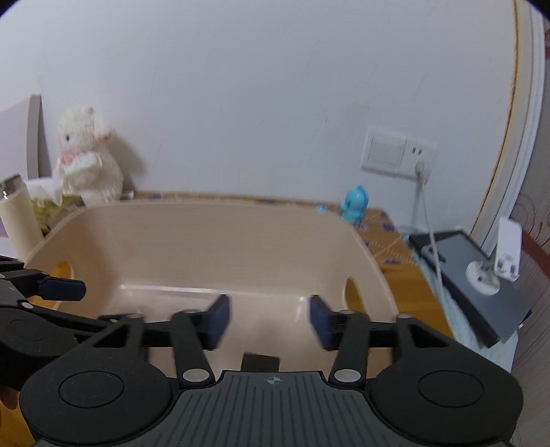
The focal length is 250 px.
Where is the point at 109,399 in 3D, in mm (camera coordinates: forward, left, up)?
(41, 37, -36)

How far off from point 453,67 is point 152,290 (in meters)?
0.68

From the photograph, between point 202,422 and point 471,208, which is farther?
point 471,208

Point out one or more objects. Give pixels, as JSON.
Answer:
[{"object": "grey tablet", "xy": [496, 312]}, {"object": "black box", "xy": [260, 362]}]

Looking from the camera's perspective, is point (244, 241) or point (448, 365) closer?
point (448, 365)

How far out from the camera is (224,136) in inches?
18.37

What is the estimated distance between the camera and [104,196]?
0.42 m

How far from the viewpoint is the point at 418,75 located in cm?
36.9

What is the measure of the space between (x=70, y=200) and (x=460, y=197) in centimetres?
86.3

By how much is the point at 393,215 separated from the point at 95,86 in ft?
2.43

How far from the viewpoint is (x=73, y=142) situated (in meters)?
0.35

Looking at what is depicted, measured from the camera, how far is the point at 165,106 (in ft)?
1.40

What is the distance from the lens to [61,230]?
0.645 feet

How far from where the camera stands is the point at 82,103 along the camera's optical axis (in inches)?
15.59

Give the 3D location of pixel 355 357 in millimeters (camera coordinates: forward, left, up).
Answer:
(66, -24, -33)

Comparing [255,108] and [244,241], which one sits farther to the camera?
[255,108]

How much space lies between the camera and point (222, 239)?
0.27 meters

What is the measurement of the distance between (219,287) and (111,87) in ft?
1.55
